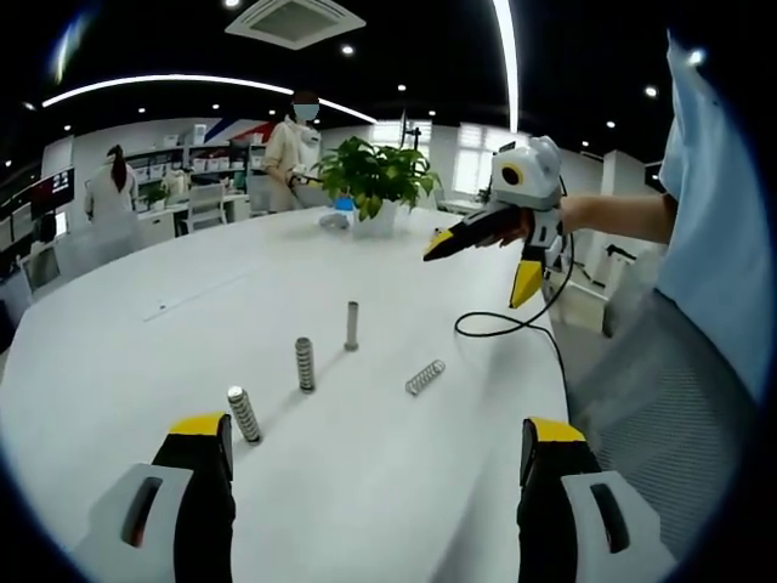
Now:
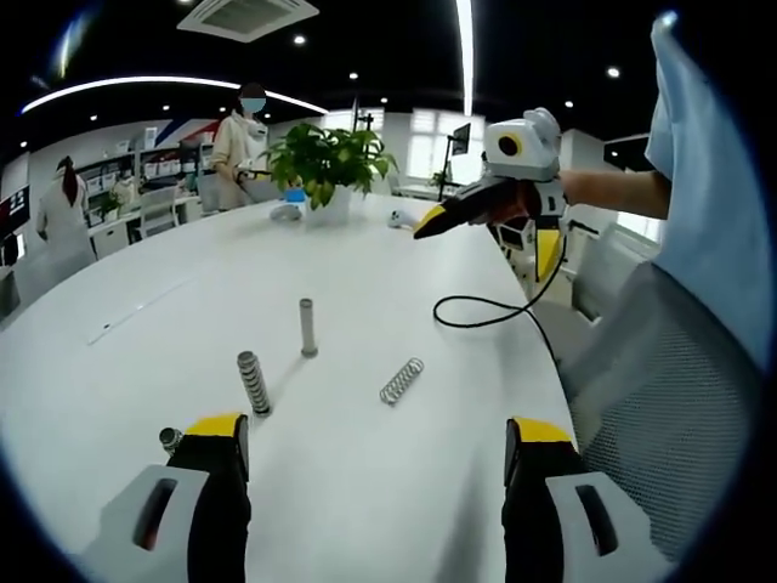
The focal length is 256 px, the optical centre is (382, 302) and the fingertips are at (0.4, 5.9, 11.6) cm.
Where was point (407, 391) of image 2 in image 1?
[429, 387]
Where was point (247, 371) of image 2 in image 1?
[302, 352]
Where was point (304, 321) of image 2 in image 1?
[350, 320]
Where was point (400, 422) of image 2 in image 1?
[421, 415]
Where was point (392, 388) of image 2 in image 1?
[417, 381]
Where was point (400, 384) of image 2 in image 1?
[423, 380]
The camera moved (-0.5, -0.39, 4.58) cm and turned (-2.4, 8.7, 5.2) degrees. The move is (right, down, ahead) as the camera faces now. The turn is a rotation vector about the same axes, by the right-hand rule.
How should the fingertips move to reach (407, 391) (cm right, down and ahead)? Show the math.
Same point in image 1: (429, 387)
Lens distortion: small
Without the rotation = (429, 387) rotated by (2.4, -8.7, -5.2) degrees = (396, 371)
Parallax in y = 371 - 391 = -20 px
Pixels from centre = 371 - 302 = 69 px
Depth = (focal length · move down - pixels from centre · move ahead) / parallax = (256 · (-0.39) - 69 · 4.58) / (-20) = (-99.84 - 316.02) / (-20) = -415.86 / (-20) = 20.8 cm
Right of the camera ≈ 2.2 cm
Down from the camera ≈ 7.6 cm
From the fingertips = (right, down, depth) - fingertips = (2.2, 7.6, 20.8) - (0.4, 5.9, 11.6) = (1.8, 1.7, 9.2) cm
Would the fingertips close on that exact spot? no
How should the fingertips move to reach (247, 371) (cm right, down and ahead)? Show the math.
Same point in image 1: (302, 352)
Lens distortion: too large to triangulate
Depth ≈ 14.6 cm
Right of the camera ≈ -8.8 cm
Down from the camera ≈ 4.5 cm
From the fingertips = (right, down, depth) - fingertips = (-8.8, 4.5, 14.6) - (0.4, 5.9, 11.6) = (-9.2, -1.4, 3.0) cm
Would the fingertips close on that exact spot? no
